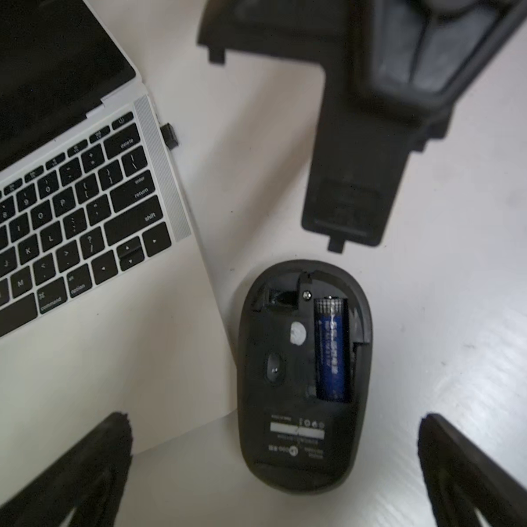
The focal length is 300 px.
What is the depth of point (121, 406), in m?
0.178
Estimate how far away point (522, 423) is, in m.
0.131
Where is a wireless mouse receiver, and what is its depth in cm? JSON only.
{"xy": [169, 135], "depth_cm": 19.7}
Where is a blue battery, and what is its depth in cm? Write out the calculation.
Pixel: (332, 346)
Edges: (315, 350), (349, 349)
Size in the image = √((349 − 315)² + (350 − 349)²) = 34 px
Physical size ≈ 1.5 cm
Distance from the camera = focal length × physical size ÷ size in the image = 300 × 1.5 ÷ 34 = 13.2 cm
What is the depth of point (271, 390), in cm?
13.5
